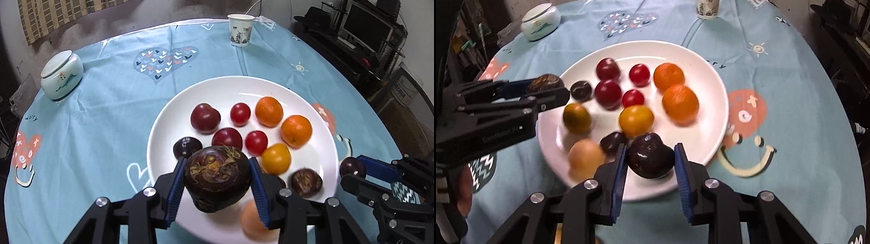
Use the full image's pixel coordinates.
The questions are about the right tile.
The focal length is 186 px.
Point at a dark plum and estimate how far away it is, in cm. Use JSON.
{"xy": [650, 157], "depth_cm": 11.4}
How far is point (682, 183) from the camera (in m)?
0.089
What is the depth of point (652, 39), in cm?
37.7
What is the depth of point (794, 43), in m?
0.294
